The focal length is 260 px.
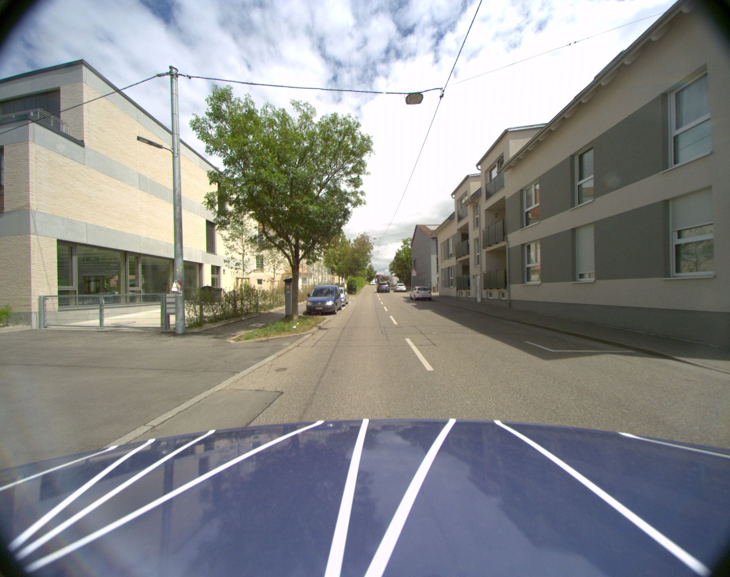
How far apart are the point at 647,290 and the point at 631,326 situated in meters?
1.20

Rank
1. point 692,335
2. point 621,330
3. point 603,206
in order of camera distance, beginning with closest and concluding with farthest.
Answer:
point 692,335 < point 621,330 < point 603,206

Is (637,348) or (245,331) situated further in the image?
(245,331)

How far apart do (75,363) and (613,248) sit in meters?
15.4

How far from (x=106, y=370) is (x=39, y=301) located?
858 centimetres

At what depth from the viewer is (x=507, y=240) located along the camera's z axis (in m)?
14.8

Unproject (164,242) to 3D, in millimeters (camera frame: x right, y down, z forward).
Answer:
(-12661, -3091, 16088)

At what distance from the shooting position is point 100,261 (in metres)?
16.5

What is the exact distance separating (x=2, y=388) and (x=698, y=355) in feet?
46.0

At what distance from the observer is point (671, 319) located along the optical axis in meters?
6.84

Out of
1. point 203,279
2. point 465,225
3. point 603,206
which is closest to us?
point 603,206

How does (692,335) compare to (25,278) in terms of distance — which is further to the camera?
(25,278)

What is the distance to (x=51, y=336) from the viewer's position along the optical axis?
8944mm

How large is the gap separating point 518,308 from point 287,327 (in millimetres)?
12106

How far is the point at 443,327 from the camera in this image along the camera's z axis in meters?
10.4

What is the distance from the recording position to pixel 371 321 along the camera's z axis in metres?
12.7

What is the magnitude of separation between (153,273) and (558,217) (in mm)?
26345

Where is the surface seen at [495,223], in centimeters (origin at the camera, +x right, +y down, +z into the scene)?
(888, -467, 1768)

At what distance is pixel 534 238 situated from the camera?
40.8 feet

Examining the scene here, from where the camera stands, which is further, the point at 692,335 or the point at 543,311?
the point at 543,311

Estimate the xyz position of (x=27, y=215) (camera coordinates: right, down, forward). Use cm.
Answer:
(-1284, -285, 970)

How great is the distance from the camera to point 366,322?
12.3 meters

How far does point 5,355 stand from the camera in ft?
21.8
